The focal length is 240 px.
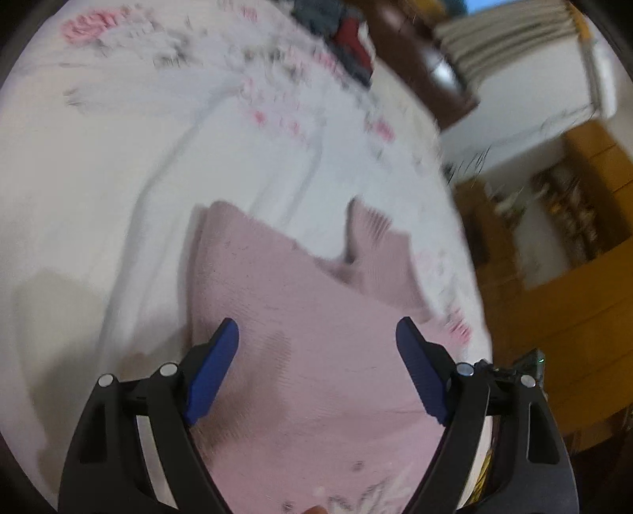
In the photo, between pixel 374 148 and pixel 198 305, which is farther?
pixel 374 148

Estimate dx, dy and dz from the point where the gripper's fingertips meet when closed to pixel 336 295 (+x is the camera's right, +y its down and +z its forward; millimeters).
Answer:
(18, 0, 101)

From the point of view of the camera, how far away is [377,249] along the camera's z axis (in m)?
0.340

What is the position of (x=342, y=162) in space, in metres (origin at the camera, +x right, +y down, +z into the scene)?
(0.039, -0.154, 0.363)

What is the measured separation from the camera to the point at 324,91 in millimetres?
420

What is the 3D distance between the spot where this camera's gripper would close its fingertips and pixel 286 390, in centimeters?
6.7

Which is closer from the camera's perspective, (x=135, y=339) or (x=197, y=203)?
(x=135, y=339)

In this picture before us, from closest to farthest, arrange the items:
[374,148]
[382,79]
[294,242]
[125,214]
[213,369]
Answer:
1. [213,369]
2. [125,214]
3. [294,242]
4. [374,148]
5. [382,79]

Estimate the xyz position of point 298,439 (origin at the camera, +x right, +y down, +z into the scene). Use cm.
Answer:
(-1.5, 13.2, 14.2)

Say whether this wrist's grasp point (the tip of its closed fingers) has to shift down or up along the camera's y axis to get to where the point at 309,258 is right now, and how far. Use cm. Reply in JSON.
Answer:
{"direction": "up", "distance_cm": 3.6}

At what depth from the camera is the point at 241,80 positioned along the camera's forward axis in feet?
0.791

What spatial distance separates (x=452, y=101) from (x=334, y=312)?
1.836 meters

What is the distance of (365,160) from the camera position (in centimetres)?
43.6

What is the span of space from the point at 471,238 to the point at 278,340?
208.5 cm

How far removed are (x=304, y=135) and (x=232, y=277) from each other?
0.798 ft

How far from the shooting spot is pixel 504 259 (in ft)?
4.815

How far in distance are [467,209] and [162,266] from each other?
2307mm

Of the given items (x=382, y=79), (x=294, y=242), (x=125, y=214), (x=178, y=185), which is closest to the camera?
(x=125, y=214)

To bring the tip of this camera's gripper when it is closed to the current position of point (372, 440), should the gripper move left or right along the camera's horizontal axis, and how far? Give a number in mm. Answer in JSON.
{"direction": "right", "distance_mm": 55}

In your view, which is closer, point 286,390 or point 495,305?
point 286,390

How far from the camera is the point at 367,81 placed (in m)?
0.668

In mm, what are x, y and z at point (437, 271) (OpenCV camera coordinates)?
(263, 25, 488)

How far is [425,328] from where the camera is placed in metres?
0.349

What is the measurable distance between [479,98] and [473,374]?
2.064 meters

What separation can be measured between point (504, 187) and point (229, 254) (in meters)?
2.605

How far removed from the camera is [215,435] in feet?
0.350

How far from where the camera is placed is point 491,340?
1313 millimetres
